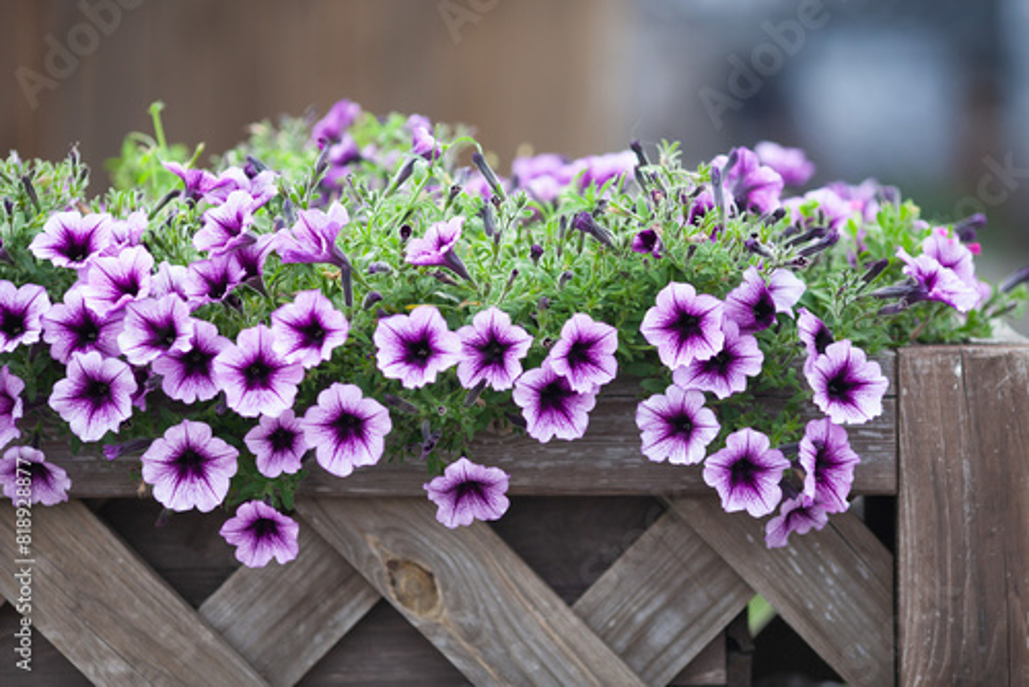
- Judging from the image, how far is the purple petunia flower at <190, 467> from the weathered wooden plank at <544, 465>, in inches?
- About 7.5 inches apart.
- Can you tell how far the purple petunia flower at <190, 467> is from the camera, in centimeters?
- Roughly 86.1 centimeters.
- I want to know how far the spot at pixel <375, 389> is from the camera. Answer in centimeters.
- Close to 87.1 centimeters.
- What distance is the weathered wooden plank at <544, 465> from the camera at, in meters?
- The camera is 0.897 meters from the weathered wooden plank at <544, 465>.
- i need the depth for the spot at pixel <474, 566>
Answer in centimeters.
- 90.8 centimeters.
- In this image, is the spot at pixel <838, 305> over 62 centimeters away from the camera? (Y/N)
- Y
